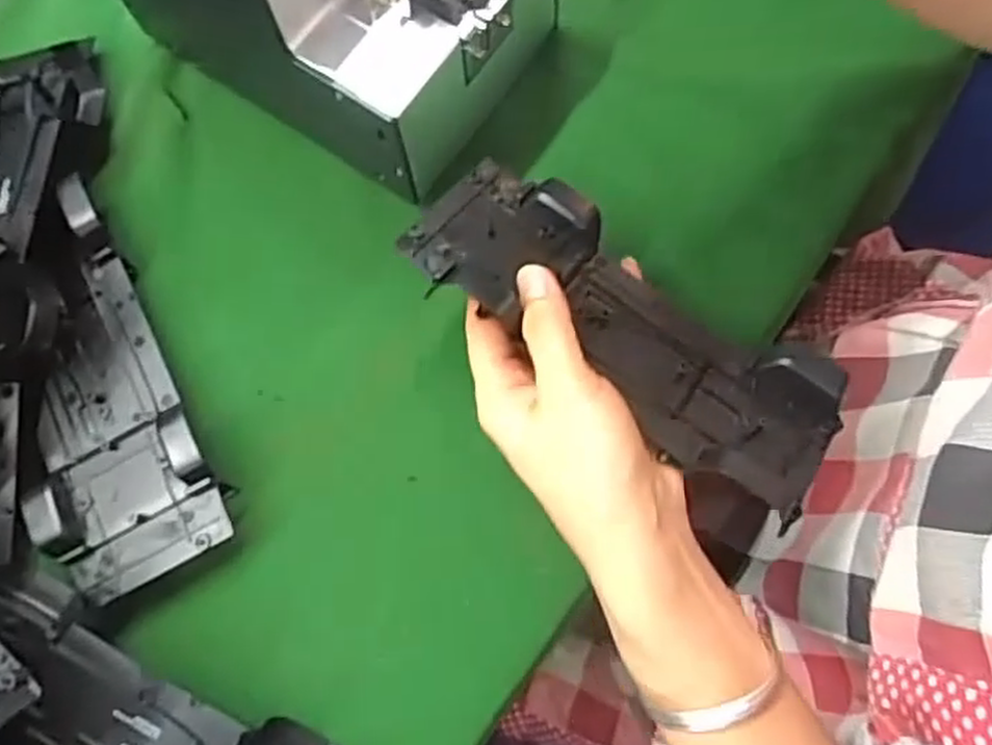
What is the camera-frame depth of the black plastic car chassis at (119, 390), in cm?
35.5
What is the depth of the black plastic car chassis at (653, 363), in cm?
33.4
